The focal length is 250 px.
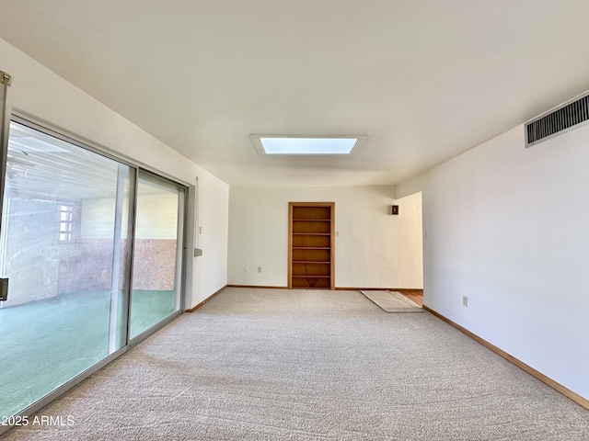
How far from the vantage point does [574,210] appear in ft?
6.16

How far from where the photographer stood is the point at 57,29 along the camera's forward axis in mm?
1265

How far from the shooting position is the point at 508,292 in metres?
2.45

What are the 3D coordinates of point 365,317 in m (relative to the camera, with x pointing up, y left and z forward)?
(-1.41, -1.03, 3.60)

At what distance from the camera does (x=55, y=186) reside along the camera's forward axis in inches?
69.4

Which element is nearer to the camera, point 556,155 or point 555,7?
point 555,7

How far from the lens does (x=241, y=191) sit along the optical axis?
5.52m

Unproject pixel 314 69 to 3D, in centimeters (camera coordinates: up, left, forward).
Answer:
(94, -12, 154)

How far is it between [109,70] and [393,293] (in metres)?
5.30

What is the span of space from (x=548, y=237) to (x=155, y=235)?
12.9ft

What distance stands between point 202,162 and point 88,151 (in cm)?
173

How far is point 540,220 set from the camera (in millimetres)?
2135

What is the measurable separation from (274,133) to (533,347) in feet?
10.0

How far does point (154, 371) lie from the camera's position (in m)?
2.12

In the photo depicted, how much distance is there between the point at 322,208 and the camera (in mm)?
5719

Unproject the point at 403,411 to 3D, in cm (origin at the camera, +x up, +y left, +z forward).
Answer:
(-130, -74, 169)

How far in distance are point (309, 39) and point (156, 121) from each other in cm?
171

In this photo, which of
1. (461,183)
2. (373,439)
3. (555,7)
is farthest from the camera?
(461,183)

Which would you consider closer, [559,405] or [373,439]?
[373,439]

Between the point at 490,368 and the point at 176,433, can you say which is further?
the point at 490,368

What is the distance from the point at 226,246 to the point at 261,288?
3.91 feet

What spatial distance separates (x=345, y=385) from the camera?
6.44ft

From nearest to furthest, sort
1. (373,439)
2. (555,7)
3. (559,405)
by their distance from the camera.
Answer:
(555,7) → (373,439) → (559,405)
